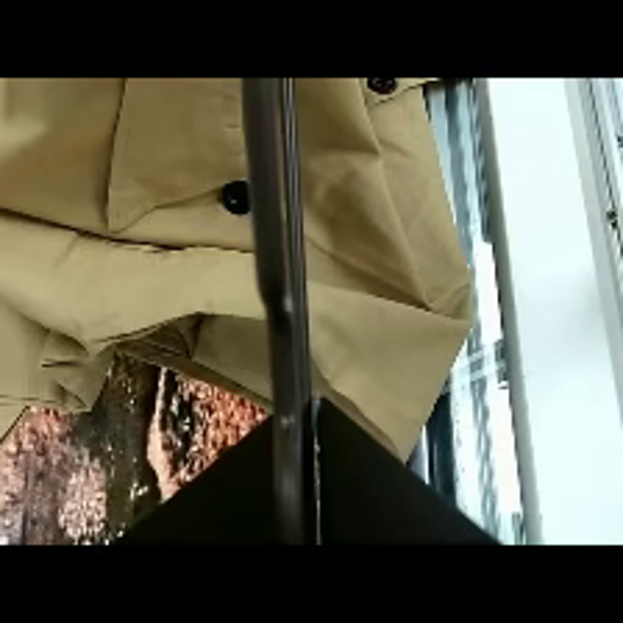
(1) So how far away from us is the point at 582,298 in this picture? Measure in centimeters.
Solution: 41.3cm
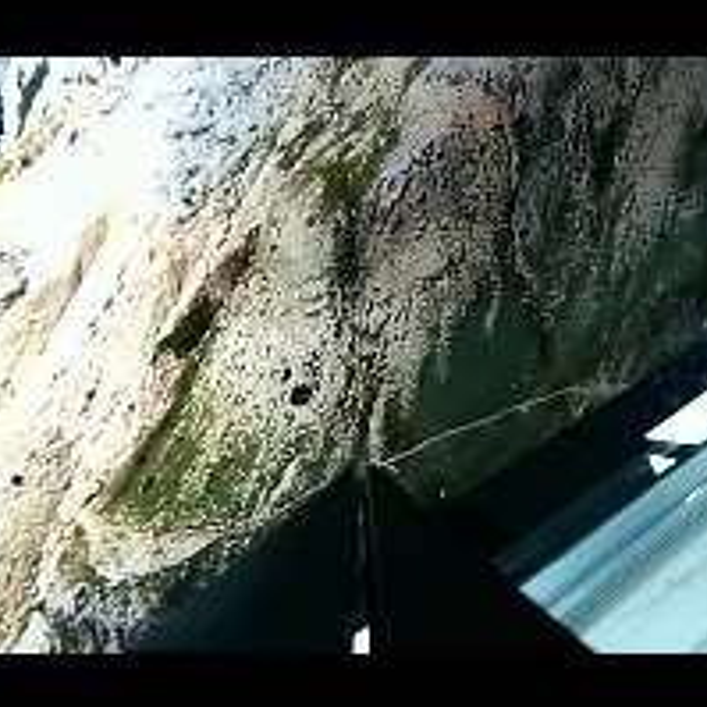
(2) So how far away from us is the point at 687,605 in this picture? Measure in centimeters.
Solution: 53.5cm
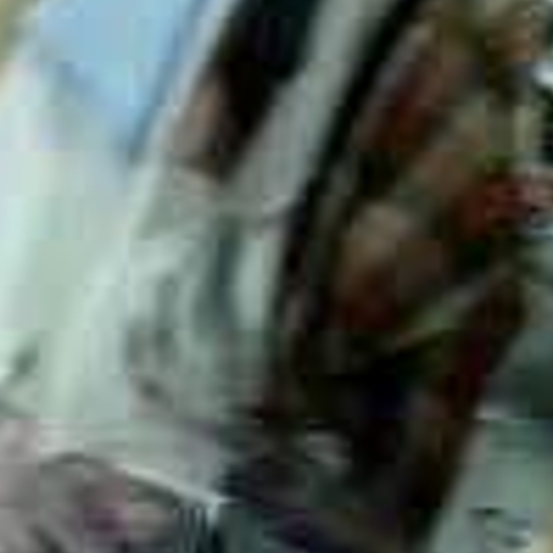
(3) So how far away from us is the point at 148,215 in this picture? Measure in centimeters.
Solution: 88.9cm
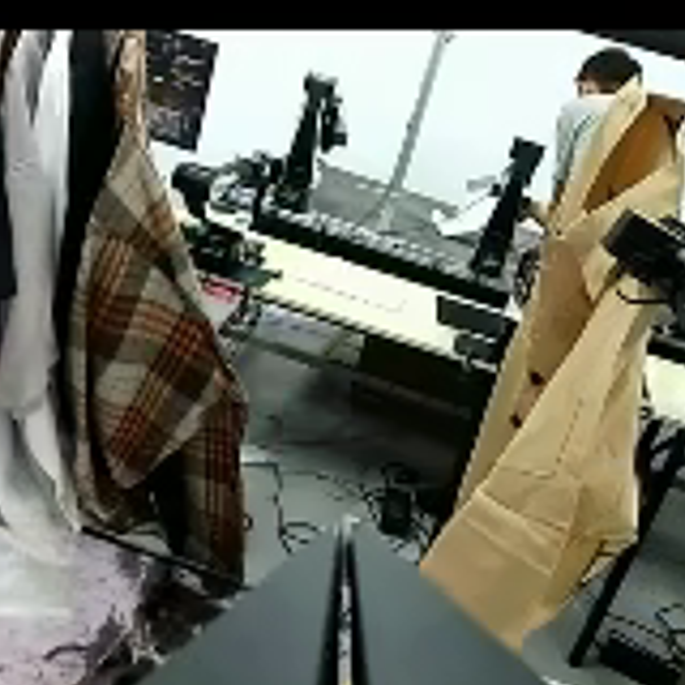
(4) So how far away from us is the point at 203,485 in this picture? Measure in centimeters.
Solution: 112.3cm
